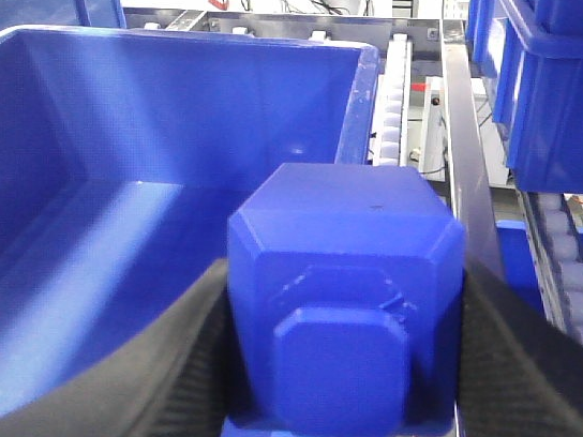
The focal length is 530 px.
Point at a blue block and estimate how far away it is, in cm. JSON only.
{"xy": [346, 253], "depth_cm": 8.6}
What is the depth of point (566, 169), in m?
0.54
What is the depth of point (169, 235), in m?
0.52
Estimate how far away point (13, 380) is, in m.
0.38
